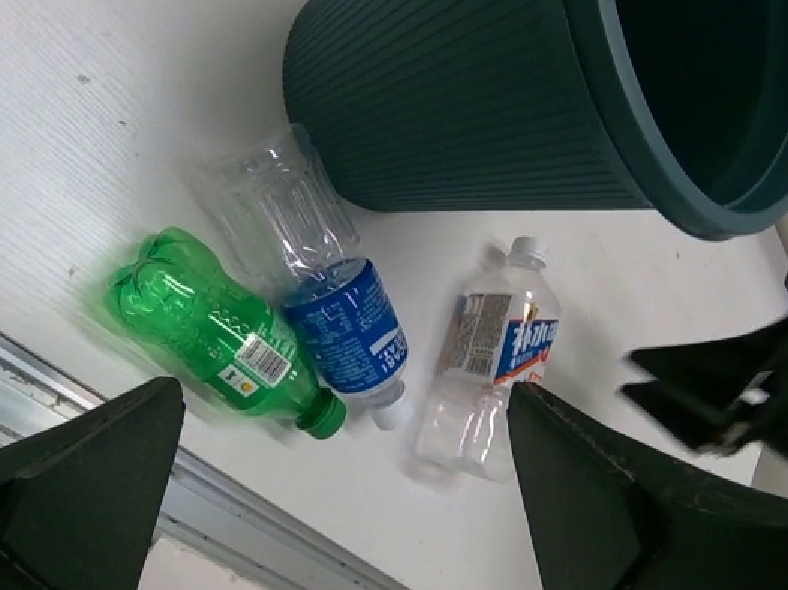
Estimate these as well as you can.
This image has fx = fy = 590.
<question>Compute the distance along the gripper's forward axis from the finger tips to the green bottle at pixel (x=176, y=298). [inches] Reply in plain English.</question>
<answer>Still 4.7in.</answer>
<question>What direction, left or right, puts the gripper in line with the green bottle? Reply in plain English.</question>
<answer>Left, judging by the image.</answer>
